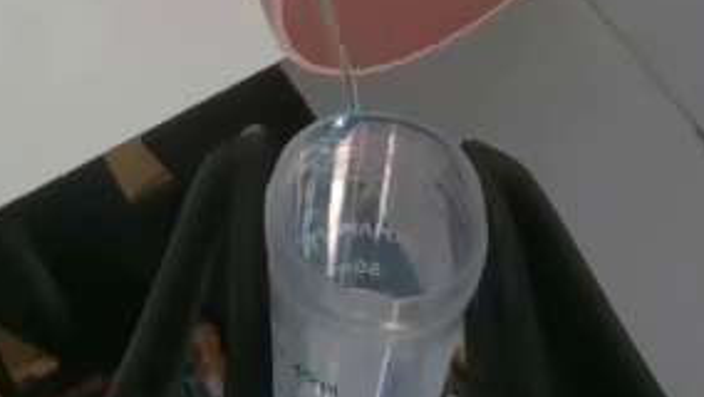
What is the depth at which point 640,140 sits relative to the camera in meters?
0.47

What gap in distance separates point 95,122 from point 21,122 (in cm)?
3.9

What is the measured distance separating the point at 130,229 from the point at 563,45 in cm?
57.8

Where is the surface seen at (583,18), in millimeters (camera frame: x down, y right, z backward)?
(-102, 130, -466)

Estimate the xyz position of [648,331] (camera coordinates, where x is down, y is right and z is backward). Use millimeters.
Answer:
(81, 180, -503)

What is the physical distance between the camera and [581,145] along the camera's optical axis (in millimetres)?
509

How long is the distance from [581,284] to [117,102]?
301mm

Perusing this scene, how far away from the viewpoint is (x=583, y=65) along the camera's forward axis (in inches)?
18.96

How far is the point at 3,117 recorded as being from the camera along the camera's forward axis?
31.9 centimetres

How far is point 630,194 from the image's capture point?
486 mm

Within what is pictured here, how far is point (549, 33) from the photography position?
0.49 meters

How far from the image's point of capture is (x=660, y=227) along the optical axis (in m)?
0.47

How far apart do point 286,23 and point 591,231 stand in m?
0.33

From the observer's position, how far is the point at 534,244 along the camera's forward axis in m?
0.10

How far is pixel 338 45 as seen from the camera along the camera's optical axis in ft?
0.94

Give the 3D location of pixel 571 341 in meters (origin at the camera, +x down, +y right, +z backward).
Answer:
(0.016, 0.024, -0.090)
